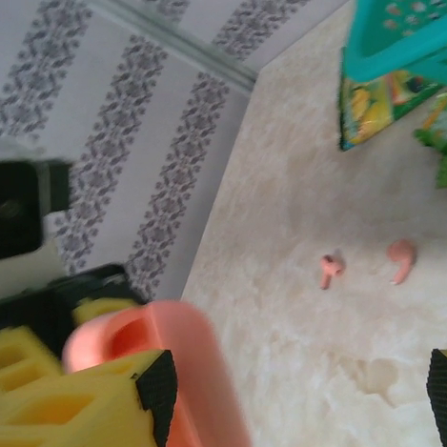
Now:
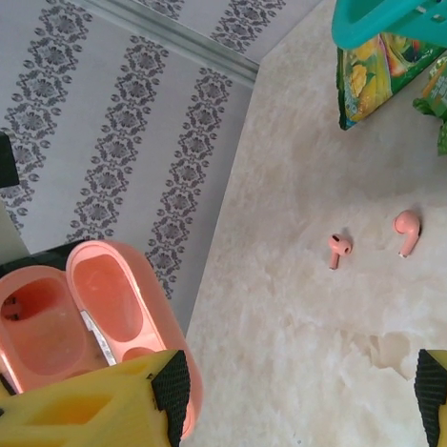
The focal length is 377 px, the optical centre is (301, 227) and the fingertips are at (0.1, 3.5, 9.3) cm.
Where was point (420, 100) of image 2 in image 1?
[421, 132]
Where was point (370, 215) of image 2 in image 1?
[364, 239]
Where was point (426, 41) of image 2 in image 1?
[432, 78]
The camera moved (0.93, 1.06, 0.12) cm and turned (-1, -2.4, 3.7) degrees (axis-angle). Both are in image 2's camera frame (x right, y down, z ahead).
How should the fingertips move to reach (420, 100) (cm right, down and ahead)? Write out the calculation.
Same point in image 1: (421, 132)
Lens distortion: small, but the shift is too small to rely on once the turn is undone
Estimated depth ~ 27.3 cm
Right of the camera = (x - centre x) * depth / focal length = (420 - 301) * 27.3 / 377 = 8.6 cm
Down from the camera = (y - centre y) * depth / focal length = (100 - 227) * 27.3 / 377 = -9.2 cm
From the fingertips = (right, down, depth) - fingertips = (8.6, -9.2, 27.3) - (0.1, 3.5, 9.3) = (8.5, -12.7, 18.0) cm
If I closed now, would that point be between the fingertips? no
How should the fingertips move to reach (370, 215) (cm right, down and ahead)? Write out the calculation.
Same point in image 1: (364, 239)
Lens distortion: small
Without the rotation = (364, 239) rotated by (1, 2.4, -3.7) degrees = (381, 228)
Disparity in y = 228 - 215 = 13 px
Pixels from centre = 228 - 227 = 1 px
Depth = (focal length * move down - pixels from centre * move ahead) / disparity = (377 * 1.06 - 1 * 0.12) / 13 = (399.62 - 0.12) / 13 = 399.5 / 13 = 30.7 cm
Right of the camera = (x - centre x) * depth / focal length = (370 - 301) * 30.7 / 377 = 5.6 cm
Down from the camera = (y - centre y) * depth / focal length = (215 - 227) * 30.7 / 377 = -1.0 cm
From the fingertips = (right, down, depth) - fingertips = (5.6, -1.0, 30.7) - (0.1, 3.5, 9.3) = (5.5, -4.5, 21.4) cm
If I closed now, would that point be between the fingertips? no
